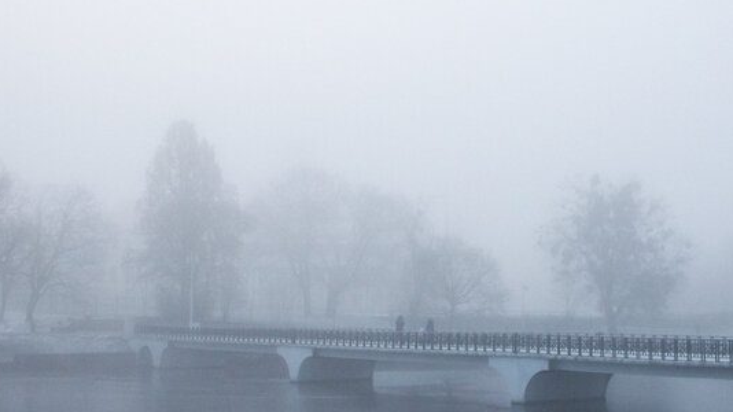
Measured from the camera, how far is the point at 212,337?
2225 inches

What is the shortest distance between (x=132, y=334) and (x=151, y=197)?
8.90 m

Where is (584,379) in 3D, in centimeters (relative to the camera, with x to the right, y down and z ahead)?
(858, 686, 4058)

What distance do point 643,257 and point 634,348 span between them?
25999mm

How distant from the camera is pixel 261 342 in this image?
52.3 metres

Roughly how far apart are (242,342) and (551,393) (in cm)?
1948

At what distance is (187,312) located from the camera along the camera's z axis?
63.9 metres

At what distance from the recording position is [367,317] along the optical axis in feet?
255

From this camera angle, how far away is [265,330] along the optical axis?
5316 cm

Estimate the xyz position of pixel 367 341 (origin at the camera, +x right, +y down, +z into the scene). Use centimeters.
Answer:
(3, 621, 4692)

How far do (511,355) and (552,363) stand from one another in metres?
1.86

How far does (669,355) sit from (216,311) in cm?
3852

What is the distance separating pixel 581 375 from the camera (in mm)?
40301

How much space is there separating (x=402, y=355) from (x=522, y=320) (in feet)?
116

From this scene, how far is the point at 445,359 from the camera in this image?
4152cm

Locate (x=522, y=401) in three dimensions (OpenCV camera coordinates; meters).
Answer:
(5.84, 7.34, 38.48)

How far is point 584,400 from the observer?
40575 mm

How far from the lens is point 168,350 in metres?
59.5
